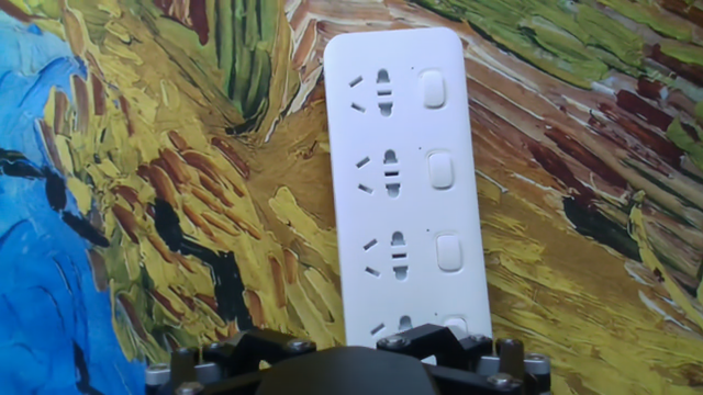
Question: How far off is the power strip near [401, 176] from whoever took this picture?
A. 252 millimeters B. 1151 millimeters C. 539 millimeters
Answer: A. 252 millimeters

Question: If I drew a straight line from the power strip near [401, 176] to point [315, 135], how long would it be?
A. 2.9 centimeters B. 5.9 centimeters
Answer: B. 5.9 centimeters

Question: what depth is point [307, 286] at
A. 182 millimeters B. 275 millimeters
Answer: B. 275 millimeters

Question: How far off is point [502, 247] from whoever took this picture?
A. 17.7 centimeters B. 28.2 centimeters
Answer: B. 28.2 centimeters

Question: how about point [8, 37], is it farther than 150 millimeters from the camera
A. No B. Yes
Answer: B. Yes

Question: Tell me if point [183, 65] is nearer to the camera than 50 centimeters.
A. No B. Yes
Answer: B. Yes

